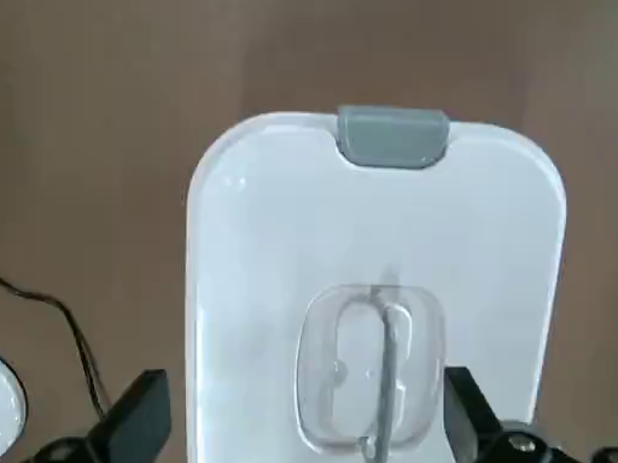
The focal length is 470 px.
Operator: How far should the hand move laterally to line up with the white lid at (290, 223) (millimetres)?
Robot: Left by 18 mm.
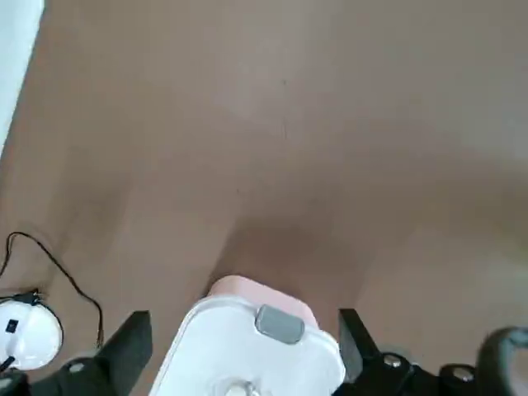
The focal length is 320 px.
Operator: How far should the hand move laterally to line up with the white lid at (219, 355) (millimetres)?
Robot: Left by 54 mm.
